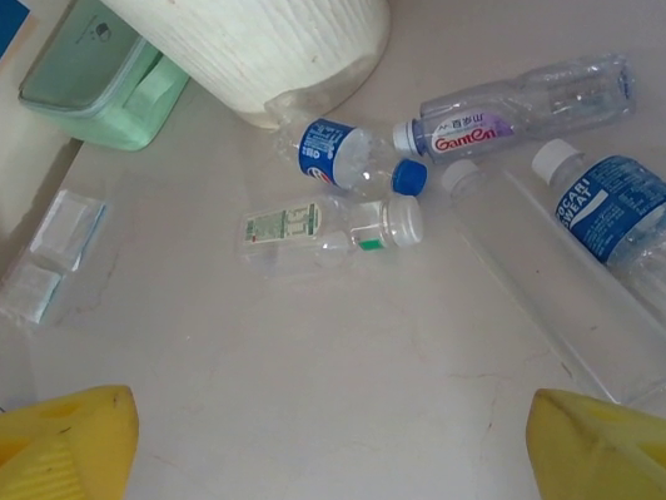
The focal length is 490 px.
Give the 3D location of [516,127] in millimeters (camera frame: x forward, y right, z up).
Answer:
(380, 142, 95)

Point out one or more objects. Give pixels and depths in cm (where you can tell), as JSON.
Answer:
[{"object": "long clear bottle", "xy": [522, 110]}, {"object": "blue-labelled bottle", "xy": [616, 208], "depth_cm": 30.4}, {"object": "white-capped bottle", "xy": [328, 229], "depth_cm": 40.5}]

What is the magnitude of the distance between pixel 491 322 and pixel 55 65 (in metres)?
0.66

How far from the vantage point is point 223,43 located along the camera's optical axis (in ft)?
1.37

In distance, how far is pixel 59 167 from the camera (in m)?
0.76

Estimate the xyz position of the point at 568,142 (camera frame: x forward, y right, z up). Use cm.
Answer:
(39.3, 18.9, 8.7)

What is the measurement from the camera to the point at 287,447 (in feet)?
1.34

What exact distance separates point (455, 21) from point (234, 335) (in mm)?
385

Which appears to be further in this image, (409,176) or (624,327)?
(409,176)

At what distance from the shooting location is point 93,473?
3.12 inches

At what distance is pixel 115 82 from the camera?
1.901ft

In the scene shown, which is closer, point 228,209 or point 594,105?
point 594,105

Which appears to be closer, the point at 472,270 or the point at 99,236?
the point at 472,270

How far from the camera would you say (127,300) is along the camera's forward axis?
0.56 metres

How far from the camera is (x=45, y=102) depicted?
63.8 centimetres

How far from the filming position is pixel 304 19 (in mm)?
421

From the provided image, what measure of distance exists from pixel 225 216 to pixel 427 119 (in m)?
0.25

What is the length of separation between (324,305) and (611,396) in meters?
0.23
